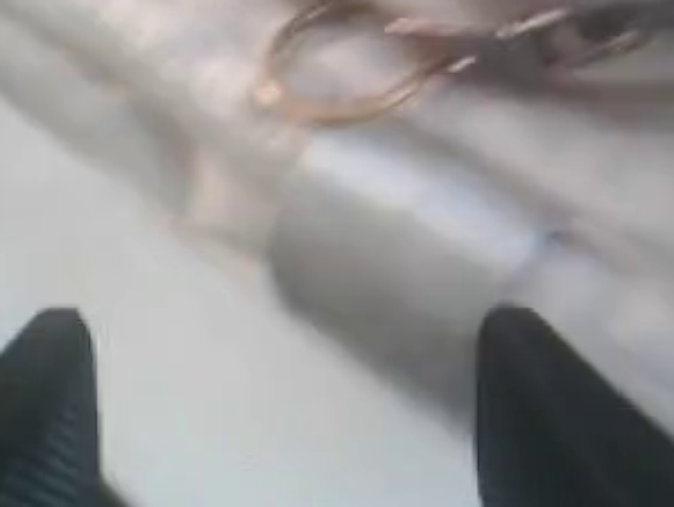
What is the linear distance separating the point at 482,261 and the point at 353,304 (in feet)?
0.083

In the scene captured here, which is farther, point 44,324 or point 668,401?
point 668,401

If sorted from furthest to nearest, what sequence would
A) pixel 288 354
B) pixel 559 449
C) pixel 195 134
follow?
pixel 288 354 > pixel 195 134 > pixel 559 449

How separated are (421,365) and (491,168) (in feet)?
0.109

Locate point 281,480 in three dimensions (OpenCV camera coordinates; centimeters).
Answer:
(-1.7, 6.9, 35.4)

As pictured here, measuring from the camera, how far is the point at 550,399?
99mm

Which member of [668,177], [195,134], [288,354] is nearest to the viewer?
[668,177]

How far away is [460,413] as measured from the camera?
0.597ft

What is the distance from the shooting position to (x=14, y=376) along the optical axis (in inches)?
3.98

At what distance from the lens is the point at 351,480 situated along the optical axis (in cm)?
34.2

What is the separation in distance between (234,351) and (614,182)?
220 mm

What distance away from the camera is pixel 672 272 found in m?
0.152

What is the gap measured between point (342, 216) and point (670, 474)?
9.6 cm

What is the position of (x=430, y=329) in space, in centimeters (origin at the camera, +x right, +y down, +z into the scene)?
(1.4, 1.1, 17.4)

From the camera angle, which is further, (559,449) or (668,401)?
(668,401)

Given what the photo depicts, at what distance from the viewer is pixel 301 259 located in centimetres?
18.6

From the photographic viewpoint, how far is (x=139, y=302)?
377 millimetres

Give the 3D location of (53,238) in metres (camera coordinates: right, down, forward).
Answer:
(-0.100, -0.005, 0.391)

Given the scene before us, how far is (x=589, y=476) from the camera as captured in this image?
0.289 ft

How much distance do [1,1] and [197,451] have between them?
0.184 meters

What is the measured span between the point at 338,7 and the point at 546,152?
52mm

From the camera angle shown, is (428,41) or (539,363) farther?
(428,41)

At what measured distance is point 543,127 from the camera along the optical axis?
0.170 metres
